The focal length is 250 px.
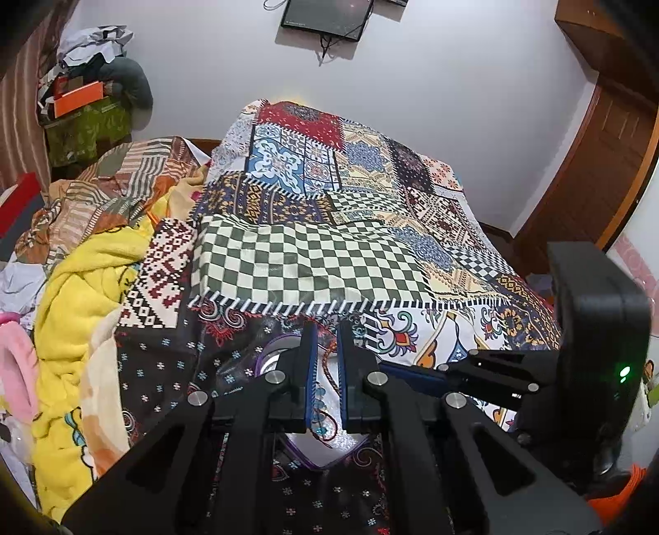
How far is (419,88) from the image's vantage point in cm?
112.4

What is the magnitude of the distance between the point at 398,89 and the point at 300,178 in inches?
43.87

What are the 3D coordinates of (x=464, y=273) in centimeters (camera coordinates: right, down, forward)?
(20.3, 1.3, 34.6)

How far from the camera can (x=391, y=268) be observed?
0.278 metres

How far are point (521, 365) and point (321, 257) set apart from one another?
0.214 meters

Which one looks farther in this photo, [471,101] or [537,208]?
[537,208]

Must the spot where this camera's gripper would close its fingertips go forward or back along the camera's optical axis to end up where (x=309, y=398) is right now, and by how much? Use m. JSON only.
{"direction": "back", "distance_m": 0.057}

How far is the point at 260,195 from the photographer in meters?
0.435

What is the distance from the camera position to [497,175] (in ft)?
5.158

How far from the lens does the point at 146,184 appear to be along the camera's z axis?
60.0cm

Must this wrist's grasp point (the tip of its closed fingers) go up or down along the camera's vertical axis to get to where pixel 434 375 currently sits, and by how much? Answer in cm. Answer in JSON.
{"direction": "down", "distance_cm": 3.3}

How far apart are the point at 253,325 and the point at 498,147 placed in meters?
1.961

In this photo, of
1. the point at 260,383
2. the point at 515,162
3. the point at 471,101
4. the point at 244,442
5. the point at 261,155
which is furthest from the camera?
the point at 515,162

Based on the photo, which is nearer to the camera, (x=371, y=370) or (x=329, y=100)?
(x=371, y=370)

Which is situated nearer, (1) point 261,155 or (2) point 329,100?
(1) point 261,155

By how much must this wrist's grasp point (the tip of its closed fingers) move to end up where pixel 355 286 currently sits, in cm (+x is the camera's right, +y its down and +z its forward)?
(2.5, -1.4, 11.9)

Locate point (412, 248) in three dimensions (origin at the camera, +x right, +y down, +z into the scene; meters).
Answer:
(0.111, -0.023, 0.332)

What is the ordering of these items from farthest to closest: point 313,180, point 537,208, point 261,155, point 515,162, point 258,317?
point 537,208
point 515,162
point 313,180
point 261,155
point 258,317

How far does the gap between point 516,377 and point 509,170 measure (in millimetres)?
2088

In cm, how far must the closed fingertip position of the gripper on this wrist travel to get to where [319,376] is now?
6.6

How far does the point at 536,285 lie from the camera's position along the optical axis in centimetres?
129.6

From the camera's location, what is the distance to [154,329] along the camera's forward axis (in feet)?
0.561

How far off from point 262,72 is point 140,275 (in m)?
1.314

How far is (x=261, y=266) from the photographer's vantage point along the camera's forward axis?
24.5 cm

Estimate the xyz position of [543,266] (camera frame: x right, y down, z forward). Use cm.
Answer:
(171.8, 0.9, 150.3)

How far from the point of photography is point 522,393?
9.2cm

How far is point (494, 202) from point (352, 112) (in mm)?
1405
